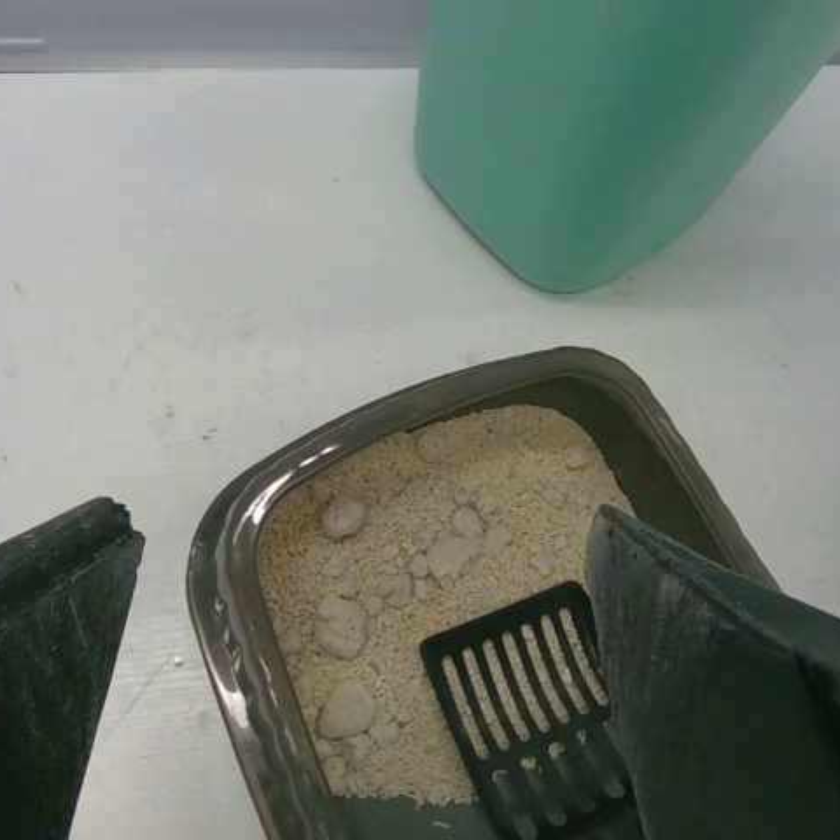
After exchanging the two side halves of this picture, would the right half contain the part of the litter box @ (x=573, y=380)?
no
Suppose the robot wants the litter box @ (x=573, y=380) to leave its view as fast as possible. Should it rotate the camera right or left?
left
To spot the mint-green plastic bin @ (x=599, y=105) near the end of an edge-to-edge sweep of the photo, should the sweep begin at the left or right edge?
left
